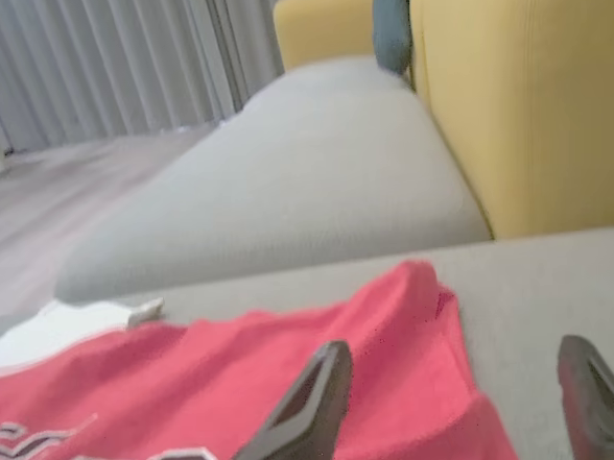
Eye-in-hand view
1. How far is the surface at (x=567, y=8) from me, looking through this camera? Answer in a sentence.
The camera sees the surface at (x=567, y=8) at a depth of 47.7cm.
2. Which of the surface at (x=21, y=131) or the garment @ (x=93, y=439) is the shorter distance from the camera? Answer in a sentence.
Of the surface at (x=21, y=131) and the garment @ (x=93, y=439), the shallower in depth is the garment @ (x=93, y=439).
3. Verify: the surface at (x=475, y=449) has smaller depth from the camera than the yellow backrest @ (x=604, y=54). Reply YES or NO.
YES
4. Taking depth into account, what's the distance between the surface at (x=475, y=449) and the garment @ (x=93, y=439)? Answer in a sentence.
The surface at (x=475, y=449) and the garment @ (x=93, y=439) are 19.8cm apart.
